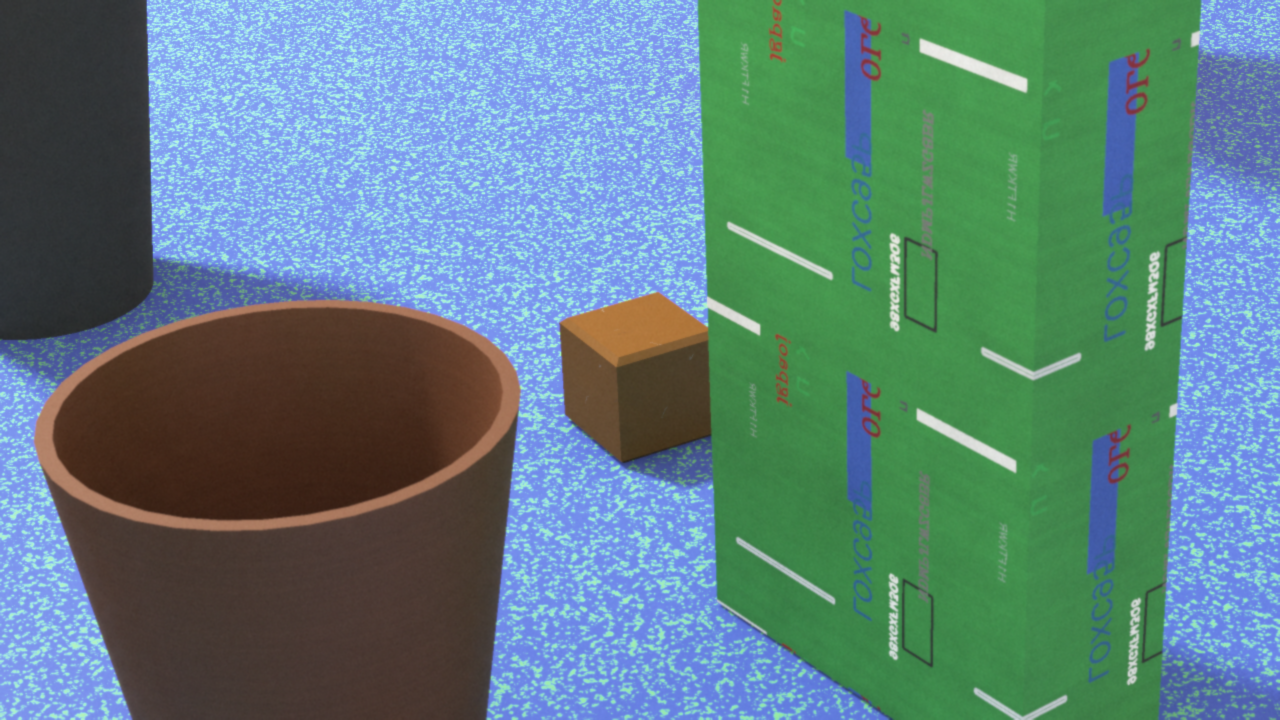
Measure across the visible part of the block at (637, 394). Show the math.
Real span ≈ 3.6 cm
Edge pixels: (631, 299), (641, 457)
Span in pixels = √((641 − 631)² + (457 − 299)²) = 158 px
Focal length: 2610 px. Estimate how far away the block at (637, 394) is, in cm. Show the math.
Distance = focal length × real span / span in pixels = 2610 × 3.6 / 158 = 59.5 cm
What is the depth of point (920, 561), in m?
0.456
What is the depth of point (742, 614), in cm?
50.9
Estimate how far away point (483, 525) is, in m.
0.424
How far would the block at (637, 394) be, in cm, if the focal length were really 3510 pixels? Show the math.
Distance = focal length × real span / span in pixels = 3510 × 3.6 / 158 = 80.0 cm
